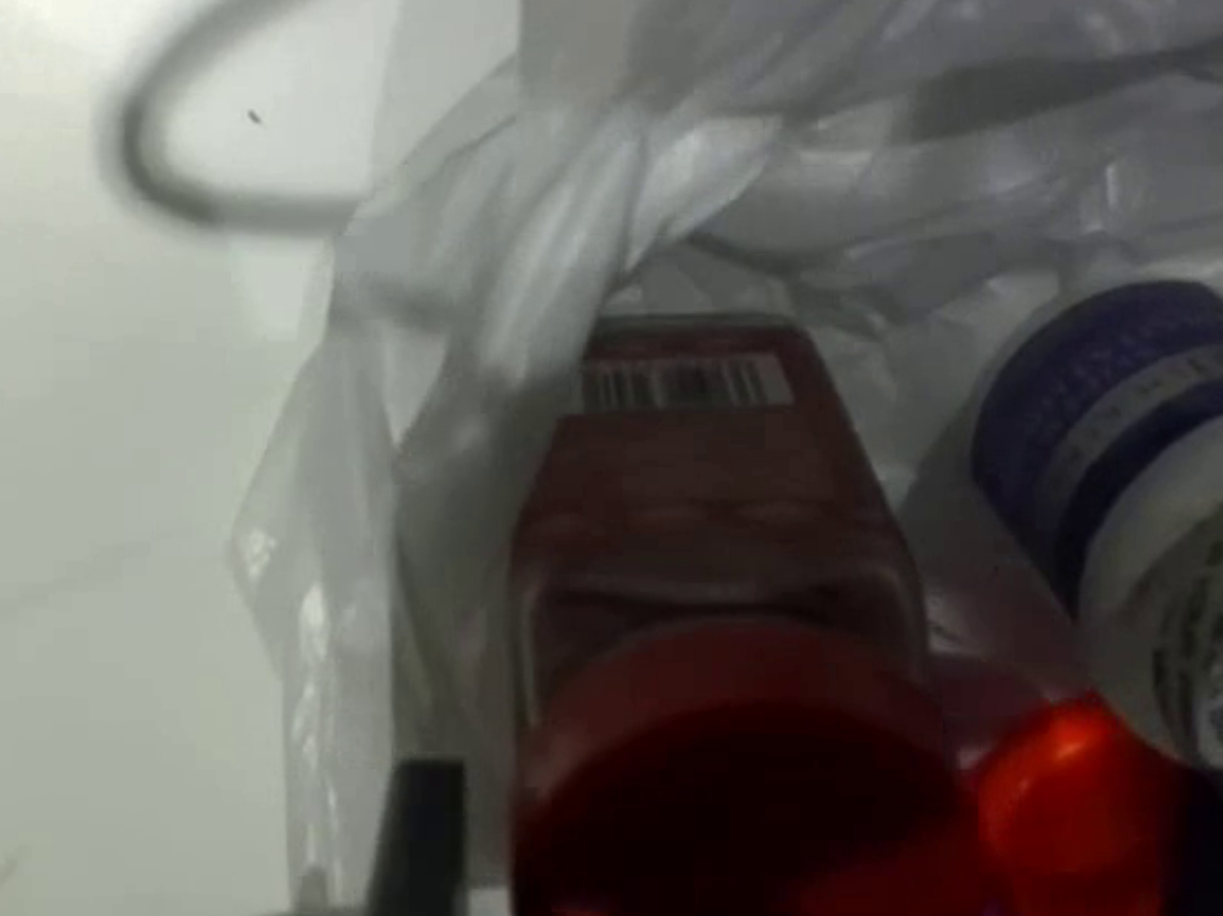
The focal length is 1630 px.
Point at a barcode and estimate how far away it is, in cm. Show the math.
Position in the image: (739, 379)
Endpoints: (580, 390), (787, 379)
Size in pixels = sqrt((787 - 580)**2 + (390 - 379)**2) = 207 px
True size ~ 2.5 cm
Distance from the camera = focal length * true size / size in pixels = 1630 * 2.5 / 207 = 19.7 cm
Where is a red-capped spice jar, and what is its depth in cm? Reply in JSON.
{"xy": [748, 879], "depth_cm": 14.8}
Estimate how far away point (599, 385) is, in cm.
20.3
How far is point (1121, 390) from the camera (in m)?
0.199
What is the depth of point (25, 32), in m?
0.215
